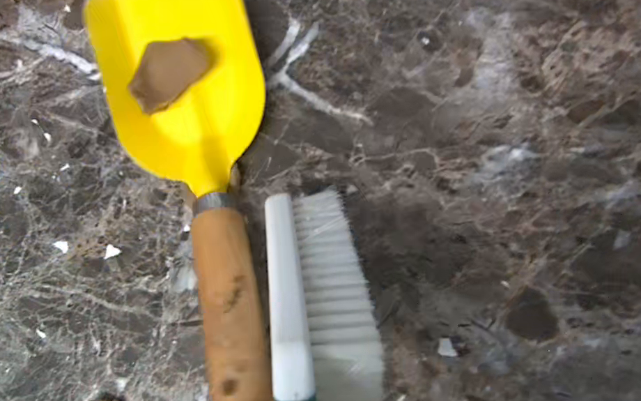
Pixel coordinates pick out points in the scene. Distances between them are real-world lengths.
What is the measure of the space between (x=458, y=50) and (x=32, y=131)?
0.203m

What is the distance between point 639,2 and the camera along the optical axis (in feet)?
0.653

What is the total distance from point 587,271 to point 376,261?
0.235ft

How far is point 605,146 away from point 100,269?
207 mm

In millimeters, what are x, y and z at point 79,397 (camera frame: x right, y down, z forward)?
(-109, 82, 189)

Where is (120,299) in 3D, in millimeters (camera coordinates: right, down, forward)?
(-91, 42, 199)

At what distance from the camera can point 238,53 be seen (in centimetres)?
20.7

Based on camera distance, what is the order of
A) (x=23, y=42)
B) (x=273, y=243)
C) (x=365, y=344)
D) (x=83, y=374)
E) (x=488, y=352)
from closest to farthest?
1. (x=365, y=344)
2. (x=273, y=243)
3. (x=488, y=352)
4. (x=83, y=374)
5. (x=23, y=42)

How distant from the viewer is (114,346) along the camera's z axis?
19.3 cm

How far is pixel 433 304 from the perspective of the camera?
0.584 feet

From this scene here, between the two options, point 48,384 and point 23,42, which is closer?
point 48,384

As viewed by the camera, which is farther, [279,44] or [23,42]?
[23,42]

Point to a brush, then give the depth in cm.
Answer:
(336, 303), 12.8 cm

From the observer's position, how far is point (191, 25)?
21.6 centimetres

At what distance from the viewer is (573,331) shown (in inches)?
6.62

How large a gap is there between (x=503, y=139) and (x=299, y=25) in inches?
3.83

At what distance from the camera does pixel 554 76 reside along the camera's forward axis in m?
0.196

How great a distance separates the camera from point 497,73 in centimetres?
20.0
